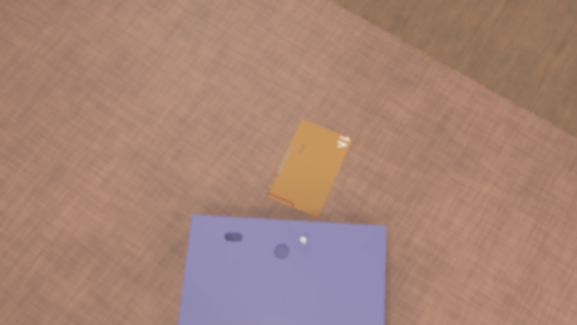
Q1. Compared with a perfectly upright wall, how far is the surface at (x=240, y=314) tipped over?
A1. 90°

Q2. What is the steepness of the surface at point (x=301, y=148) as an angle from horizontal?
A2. 0°

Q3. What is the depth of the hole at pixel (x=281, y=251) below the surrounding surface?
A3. 0.005 meters

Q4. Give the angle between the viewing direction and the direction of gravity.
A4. 20°

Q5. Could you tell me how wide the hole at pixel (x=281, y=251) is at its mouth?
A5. 0.013 meters

